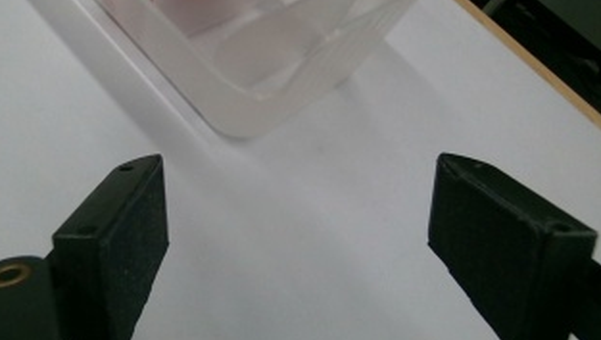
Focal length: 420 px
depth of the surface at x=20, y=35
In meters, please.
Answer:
0.218 m.
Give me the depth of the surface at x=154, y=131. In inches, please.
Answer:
8.7 in.
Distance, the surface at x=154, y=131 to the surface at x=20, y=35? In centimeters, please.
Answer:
9.6 cm.
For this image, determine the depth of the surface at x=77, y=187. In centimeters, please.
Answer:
19.1 cm.
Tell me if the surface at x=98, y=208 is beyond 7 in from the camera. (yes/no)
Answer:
No.
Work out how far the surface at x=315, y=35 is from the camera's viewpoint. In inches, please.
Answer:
10.6 in.
